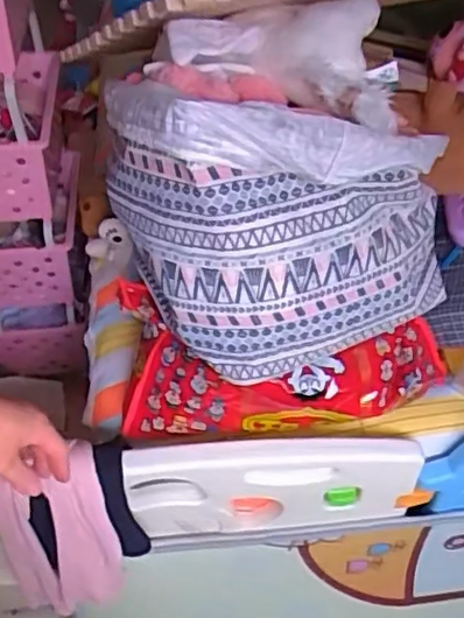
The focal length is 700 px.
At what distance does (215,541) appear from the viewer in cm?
106.7

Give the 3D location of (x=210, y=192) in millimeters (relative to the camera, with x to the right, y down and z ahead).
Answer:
(-22, -120, 730)

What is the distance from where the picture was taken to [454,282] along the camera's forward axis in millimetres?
1013

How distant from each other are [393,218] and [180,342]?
0.309 metres

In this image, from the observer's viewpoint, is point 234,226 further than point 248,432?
No

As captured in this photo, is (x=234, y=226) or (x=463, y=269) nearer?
(x=234, y=226)

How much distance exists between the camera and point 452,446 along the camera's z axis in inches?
39.62

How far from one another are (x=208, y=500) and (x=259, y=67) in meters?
0.574

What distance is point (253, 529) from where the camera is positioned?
1.054 meters

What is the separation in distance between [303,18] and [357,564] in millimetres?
848

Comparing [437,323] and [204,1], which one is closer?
[204,1]

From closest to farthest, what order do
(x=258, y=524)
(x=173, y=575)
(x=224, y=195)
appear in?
(x=224, y=195) < (x=258, y=524) < (x=173, y=575)

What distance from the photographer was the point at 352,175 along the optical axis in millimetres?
748

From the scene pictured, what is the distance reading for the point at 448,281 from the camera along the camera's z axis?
102.4cm

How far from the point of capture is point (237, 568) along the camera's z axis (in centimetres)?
128.1

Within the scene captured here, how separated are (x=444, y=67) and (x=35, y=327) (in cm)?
97.2

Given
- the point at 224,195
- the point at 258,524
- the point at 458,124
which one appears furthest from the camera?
the point at 258,524

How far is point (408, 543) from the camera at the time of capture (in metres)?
1.133

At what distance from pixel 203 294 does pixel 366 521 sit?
500 millimetres

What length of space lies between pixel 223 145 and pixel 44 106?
0.786 m

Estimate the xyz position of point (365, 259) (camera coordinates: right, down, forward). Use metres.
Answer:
(0.156, -0.058, 0.812)

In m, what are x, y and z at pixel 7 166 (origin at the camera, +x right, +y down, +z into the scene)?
(-0.376, -0.240, 1.203)

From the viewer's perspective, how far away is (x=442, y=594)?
1.226 metres
